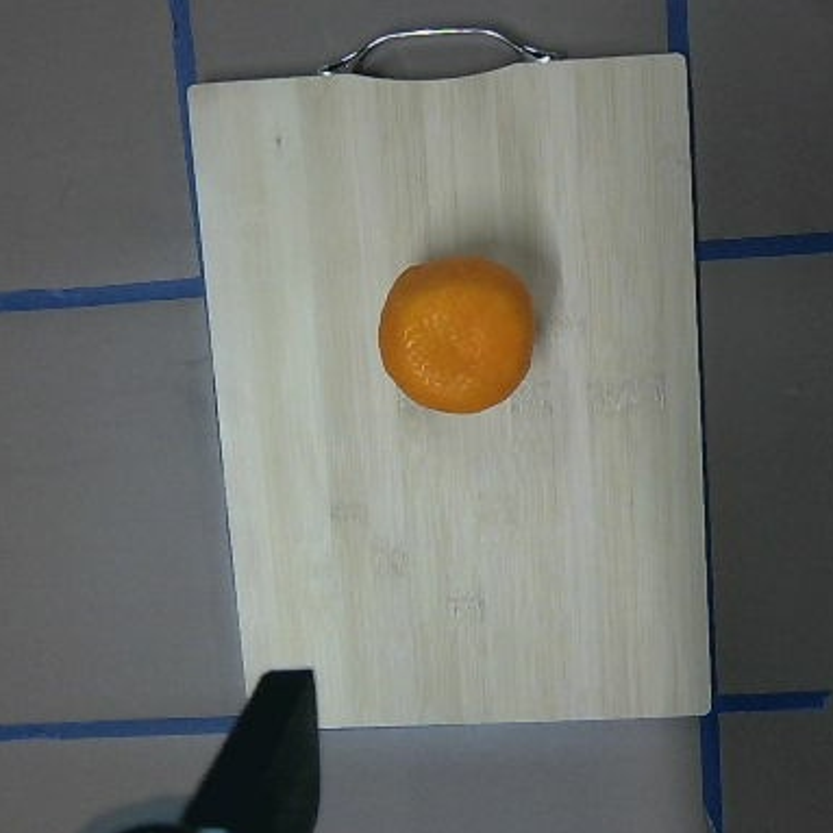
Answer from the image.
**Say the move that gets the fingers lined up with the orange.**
I'd say 5 centimeters to the left and 3 centimeters up.

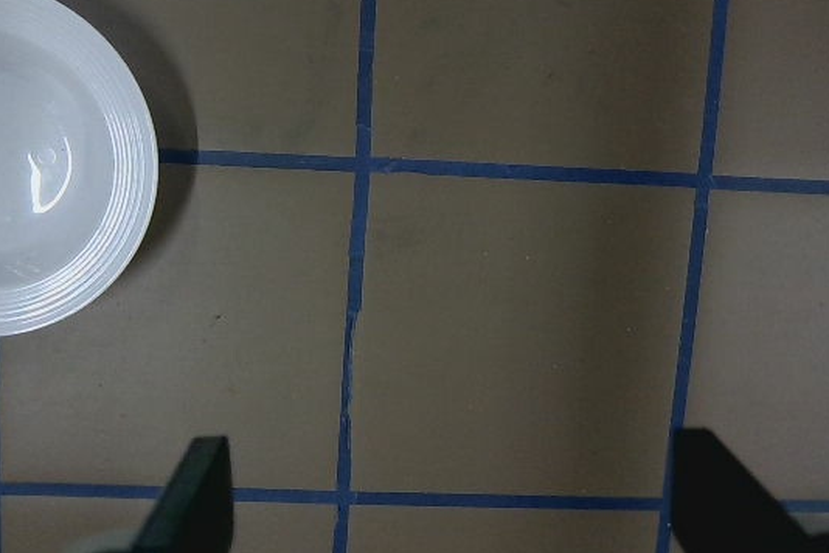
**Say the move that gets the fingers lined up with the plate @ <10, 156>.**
I'd say 26 centimeters to the left and 5 centimeters up.

